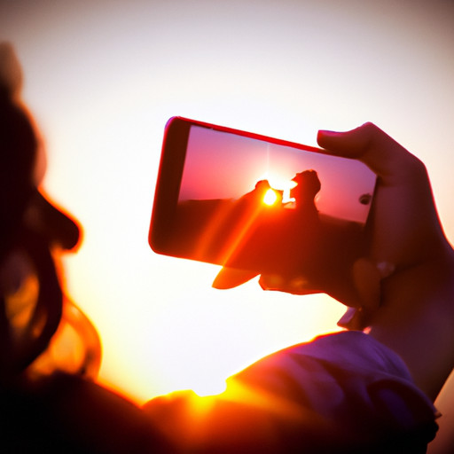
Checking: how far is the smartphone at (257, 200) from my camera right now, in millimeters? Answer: 224 millimeters
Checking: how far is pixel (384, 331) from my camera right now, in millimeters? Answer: 221 millimeters
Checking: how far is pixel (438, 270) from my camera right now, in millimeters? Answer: 235 millimeters
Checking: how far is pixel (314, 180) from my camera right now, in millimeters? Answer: 225 millimeters
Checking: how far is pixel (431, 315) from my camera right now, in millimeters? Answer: 221 millimeters
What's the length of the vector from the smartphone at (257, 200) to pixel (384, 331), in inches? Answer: 4.6 inches
